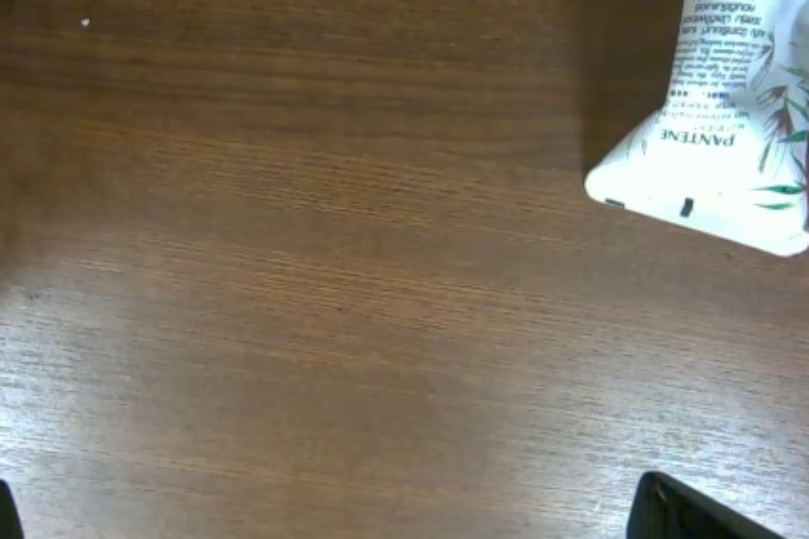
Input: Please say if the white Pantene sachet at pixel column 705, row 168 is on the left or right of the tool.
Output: Right
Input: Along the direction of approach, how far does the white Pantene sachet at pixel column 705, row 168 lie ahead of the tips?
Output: 13.1 cm
